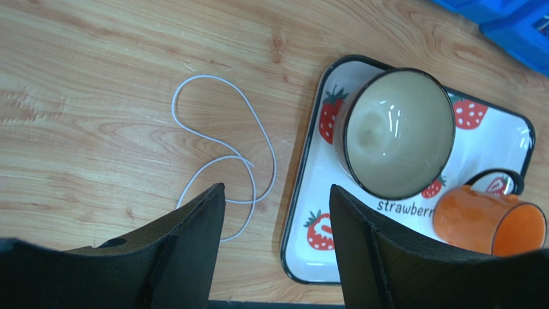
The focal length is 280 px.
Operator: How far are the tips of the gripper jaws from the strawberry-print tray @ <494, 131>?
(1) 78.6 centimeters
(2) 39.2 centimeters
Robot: (2)
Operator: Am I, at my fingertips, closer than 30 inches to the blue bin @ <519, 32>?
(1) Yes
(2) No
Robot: (1)
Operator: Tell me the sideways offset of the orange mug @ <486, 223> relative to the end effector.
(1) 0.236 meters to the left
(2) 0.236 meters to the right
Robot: (2)
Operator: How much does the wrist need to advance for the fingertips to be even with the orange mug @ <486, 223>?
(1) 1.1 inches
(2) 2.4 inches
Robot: (2)
